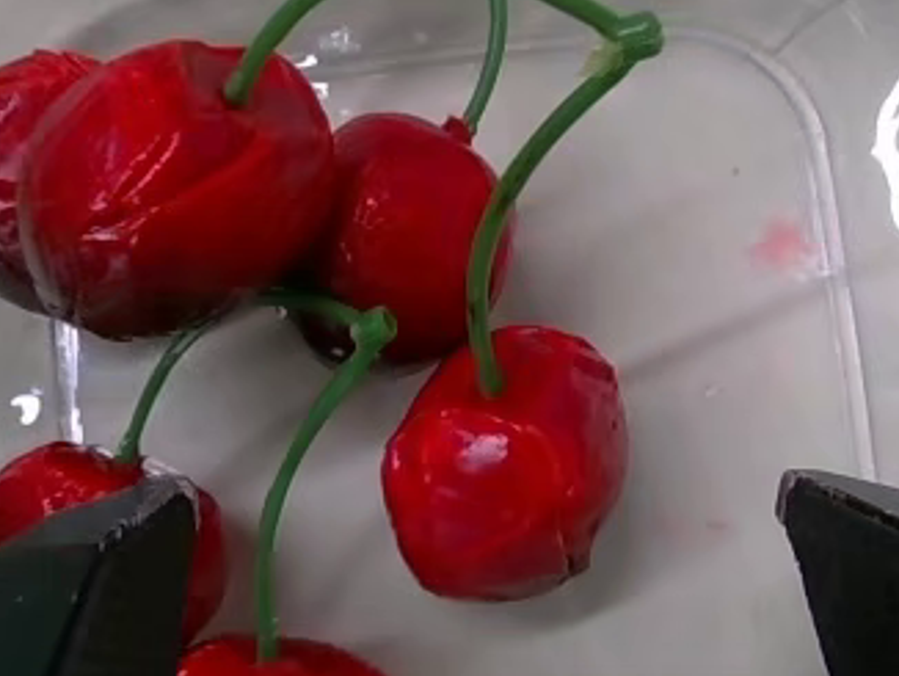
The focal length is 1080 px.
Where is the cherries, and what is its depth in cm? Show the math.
Position in the image: (503, 464)
Endpoints: (504, 326), (504, 600)
Apparent span = 600 - 326 = 274 px
Actual span ≈ 2.9 cm
Distance from the camera = focal length * actual span / apparent span = 1080 * 2.9 / 274 = 11.4 cm
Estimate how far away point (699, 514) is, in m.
0.135
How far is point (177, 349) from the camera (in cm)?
14.0
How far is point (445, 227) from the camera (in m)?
0.113
